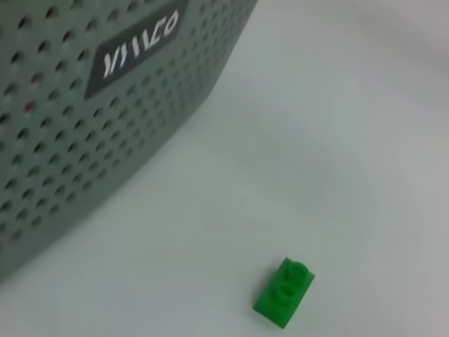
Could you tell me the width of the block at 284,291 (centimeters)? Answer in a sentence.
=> The physical width of the block at 284,291 comes out to 1.6 cm.
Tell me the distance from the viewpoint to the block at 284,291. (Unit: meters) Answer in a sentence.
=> The block at 284,291 is at a depth of 0.319 m.
